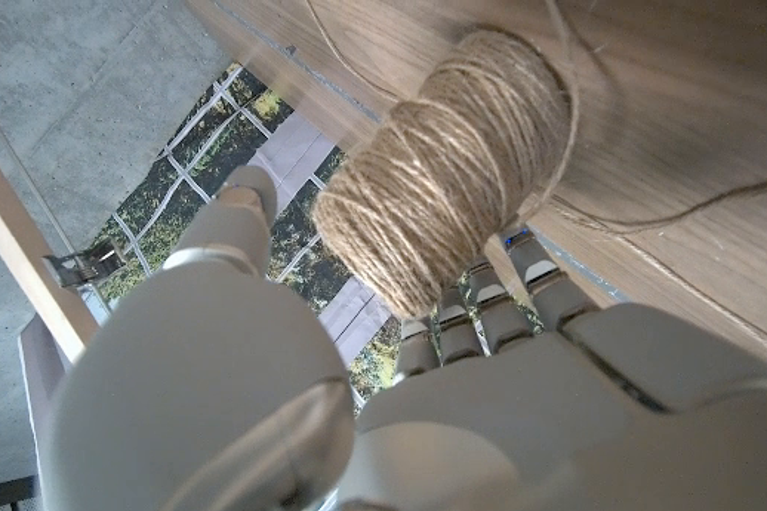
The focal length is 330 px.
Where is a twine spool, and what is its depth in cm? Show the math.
Position in the image: (428, 191)
Edge pixels: (352, 271), (547, 67)
Span in the image = √((547 - 352)² + (271 - 67)²) = 282 px
Physical span ≈ 10.4 cm
Distance = focal length × physical span / span in the image = 330 × 10.4 / 282 = 12.2 cm
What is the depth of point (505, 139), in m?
0.125
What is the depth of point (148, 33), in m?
0.756
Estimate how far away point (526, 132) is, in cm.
12.7
